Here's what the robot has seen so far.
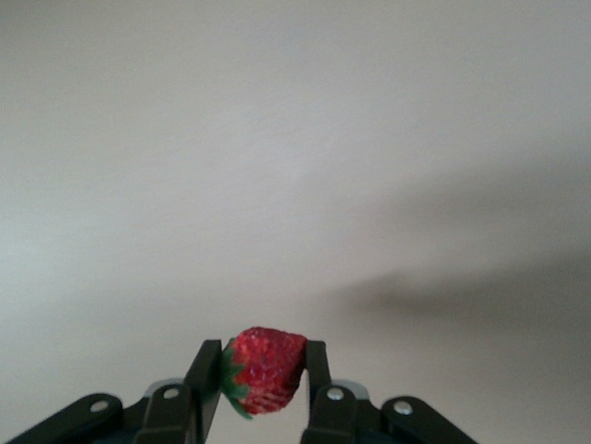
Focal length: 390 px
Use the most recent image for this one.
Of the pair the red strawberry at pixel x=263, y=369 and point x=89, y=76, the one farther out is point x=89, y=76.
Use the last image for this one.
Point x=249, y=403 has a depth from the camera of 5.6 inches.
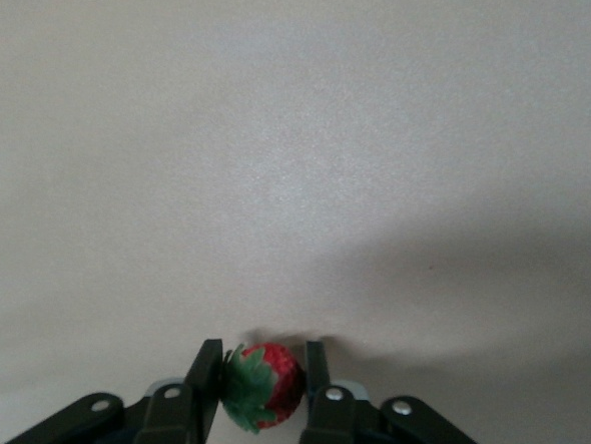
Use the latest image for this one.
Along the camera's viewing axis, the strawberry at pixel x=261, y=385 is 5.4 inches out.
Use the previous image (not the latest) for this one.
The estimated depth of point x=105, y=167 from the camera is 11.4 inches.
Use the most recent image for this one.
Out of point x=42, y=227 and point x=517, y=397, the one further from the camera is point x=42, y=227.
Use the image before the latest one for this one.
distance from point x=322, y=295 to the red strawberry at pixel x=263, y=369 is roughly 4.8 inches
